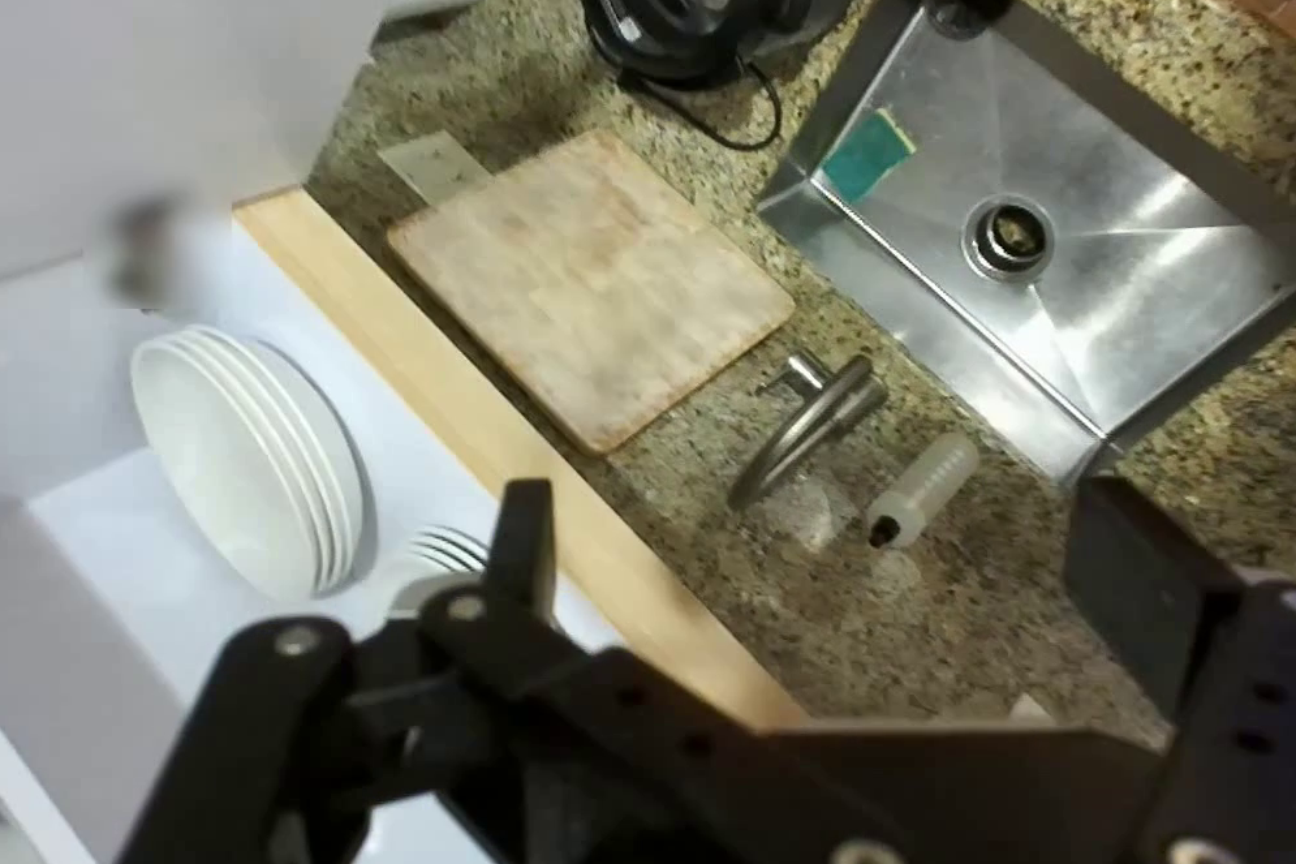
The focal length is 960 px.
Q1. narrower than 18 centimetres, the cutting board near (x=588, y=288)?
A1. No.

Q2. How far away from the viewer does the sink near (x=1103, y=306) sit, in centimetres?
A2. 114 centimetres.

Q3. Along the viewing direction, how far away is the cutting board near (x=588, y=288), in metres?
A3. 1.14 metres.

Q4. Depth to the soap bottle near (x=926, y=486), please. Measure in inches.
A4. 43 inches.

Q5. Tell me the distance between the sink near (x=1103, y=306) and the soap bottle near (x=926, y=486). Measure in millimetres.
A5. 316 millimetres.

